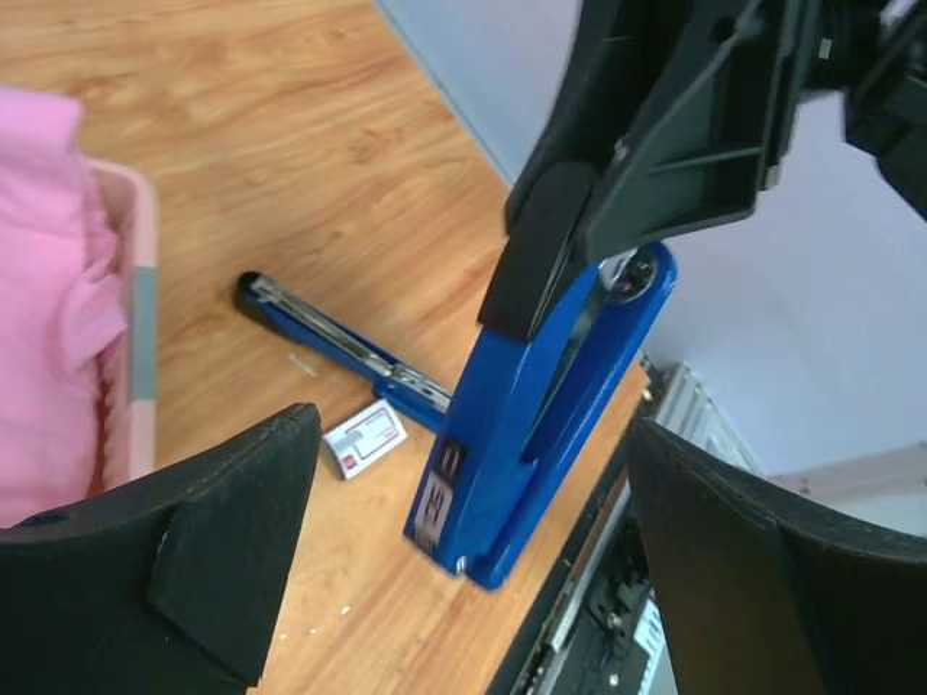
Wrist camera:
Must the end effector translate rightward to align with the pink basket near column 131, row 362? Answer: no
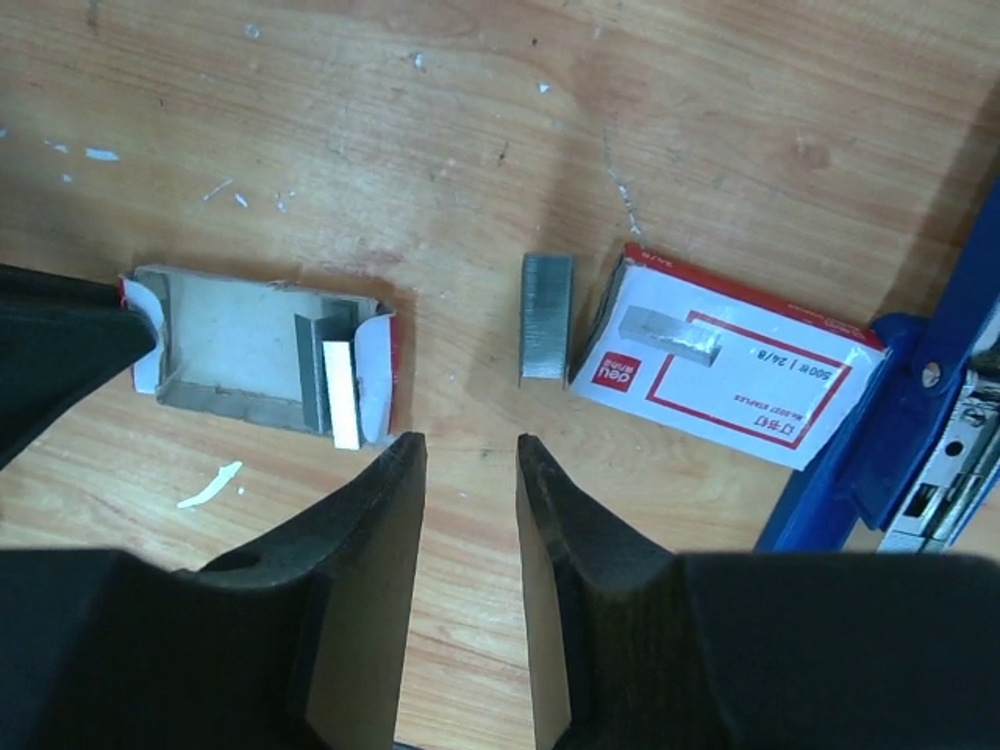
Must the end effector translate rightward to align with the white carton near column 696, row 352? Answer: yes
